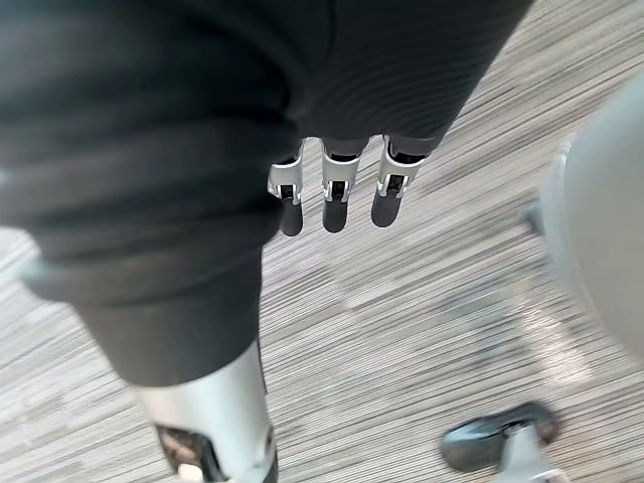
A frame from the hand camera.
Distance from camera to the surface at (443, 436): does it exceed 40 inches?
Nope

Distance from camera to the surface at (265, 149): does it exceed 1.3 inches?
Yep

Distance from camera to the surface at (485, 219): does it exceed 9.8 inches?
Yep

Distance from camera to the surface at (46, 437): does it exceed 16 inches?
Yep

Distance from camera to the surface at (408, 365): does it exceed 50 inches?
Nope

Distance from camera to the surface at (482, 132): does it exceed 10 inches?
Yep

